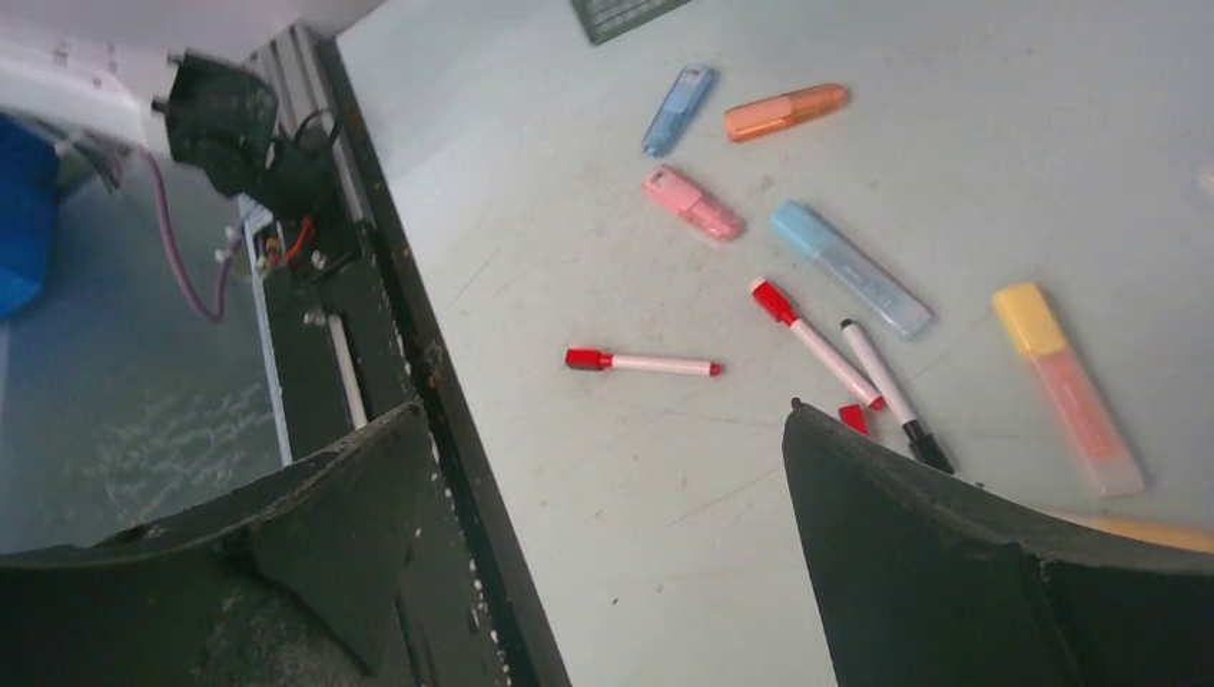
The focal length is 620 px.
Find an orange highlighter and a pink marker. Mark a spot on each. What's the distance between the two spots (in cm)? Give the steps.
Orange highlighter: pixel (1098, 447), depth ≈ 30.0 cm
Pink marker: pixel (765, 292), depth ≈ 39.1 cm
Difference across the image ≈ 16.5 cm
Depth difference = 39.1 − 30.0 = 9.1 cm
Straight-line distance = √(difference across the image² + depth difference²) = √(16.5² + 9.1²) = 18.8 cm
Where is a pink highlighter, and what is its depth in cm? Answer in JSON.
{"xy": [672, 189], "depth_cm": 44.5}
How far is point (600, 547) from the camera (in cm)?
37.9
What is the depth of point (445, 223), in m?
0.532
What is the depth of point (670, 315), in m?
0.423
